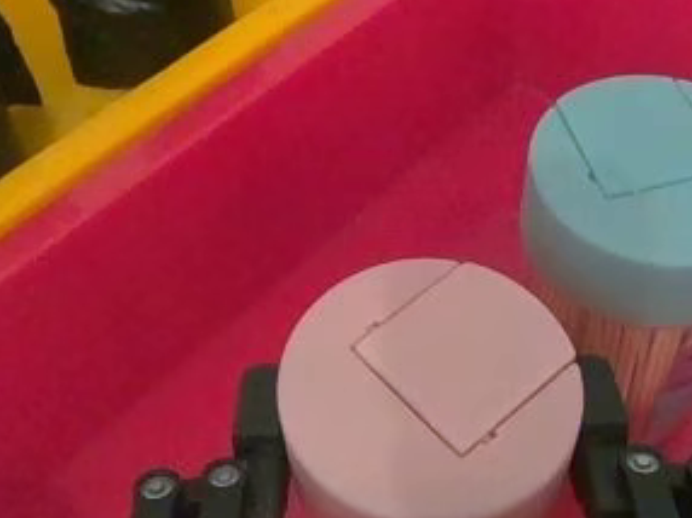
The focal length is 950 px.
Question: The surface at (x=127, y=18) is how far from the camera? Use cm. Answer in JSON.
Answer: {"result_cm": 28.9}

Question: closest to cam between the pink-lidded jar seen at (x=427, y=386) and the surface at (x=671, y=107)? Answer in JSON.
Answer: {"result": "pink-lidded jar seen at (x=427, y=386)"}

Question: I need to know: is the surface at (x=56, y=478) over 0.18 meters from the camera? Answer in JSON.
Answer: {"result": true}

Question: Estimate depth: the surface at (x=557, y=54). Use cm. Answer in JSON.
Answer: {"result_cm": 28.6}

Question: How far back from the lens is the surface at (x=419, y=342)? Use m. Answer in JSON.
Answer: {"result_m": 0.153}

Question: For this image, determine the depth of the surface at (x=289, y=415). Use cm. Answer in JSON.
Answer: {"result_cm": 14.8}

